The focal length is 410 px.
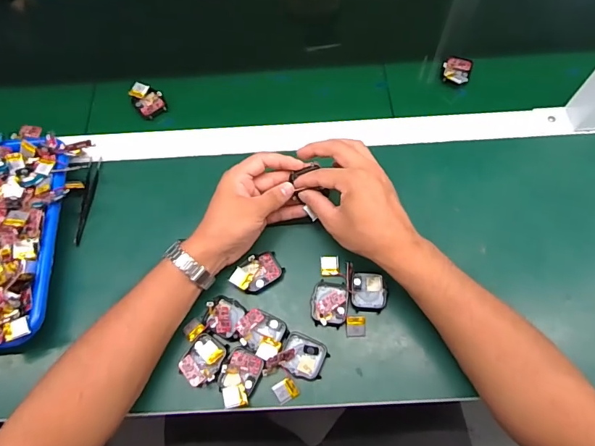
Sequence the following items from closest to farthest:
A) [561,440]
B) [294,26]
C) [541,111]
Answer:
1. [561,440]
2. [541,111]
3. [294,26]

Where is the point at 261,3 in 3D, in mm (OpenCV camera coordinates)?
(-100, -606, 1135)

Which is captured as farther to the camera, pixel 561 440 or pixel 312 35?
pixel 312 35

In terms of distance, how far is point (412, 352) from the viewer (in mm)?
417

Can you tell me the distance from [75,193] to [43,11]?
100.4 centimetres

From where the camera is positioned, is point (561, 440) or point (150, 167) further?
point (150, 167)

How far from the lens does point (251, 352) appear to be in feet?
1.360

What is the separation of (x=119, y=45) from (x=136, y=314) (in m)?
1.192

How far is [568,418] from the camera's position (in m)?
0.321

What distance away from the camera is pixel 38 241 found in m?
0.445

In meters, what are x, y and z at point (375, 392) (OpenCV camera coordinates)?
(0.077, 0.167, 0.406)

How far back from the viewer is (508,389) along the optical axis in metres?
0.344

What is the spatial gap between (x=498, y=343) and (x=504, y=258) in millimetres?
128

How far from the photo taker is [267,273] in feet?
1.462

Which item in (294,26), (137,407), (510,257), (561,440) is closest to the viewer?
(561,440)

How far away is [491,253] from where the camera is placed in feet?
1.479

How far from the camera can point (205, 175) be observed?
1.830 feet

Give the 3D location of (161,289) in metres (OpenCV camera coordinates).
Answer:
(-0.129, 0.063, 0.393)

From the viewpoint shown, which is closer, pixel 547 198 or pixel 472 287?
pixel 472 287

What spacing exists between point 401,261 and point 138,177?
35.3cm

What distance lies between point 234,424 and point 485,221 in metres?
0.495

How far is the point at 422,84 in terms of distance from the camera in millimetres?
556

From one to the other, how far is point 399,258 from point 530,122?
0.294 metres
